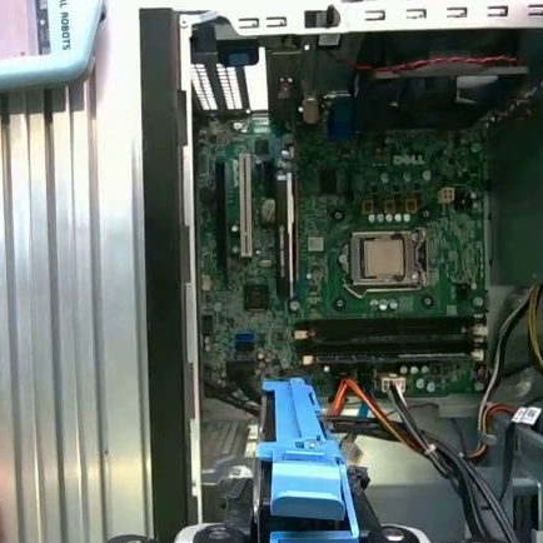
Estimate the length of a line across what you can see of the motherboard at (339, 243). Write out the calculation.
Real size ≈ 20.3 cm
Edge pixels: (336, 378), (343, 139)
Size in the image = √((343 - 336)² + (378 - 139)²) = 239 px
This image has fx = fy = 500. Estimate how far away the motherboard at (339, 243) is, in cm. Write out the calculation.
Depth = focal length × real size / size in the image = 500 × 20.3 / 239 = 42.5 cm
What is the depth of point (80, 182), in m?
0.444
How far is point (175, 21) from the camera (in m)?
0.271
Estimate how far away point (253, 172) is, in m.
0.419
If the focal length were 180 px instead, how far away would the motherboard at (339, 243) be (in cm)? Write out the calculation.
Depth = focal length × real size / size in the image = 180 × 20.3 / 239 = 15.3 cm
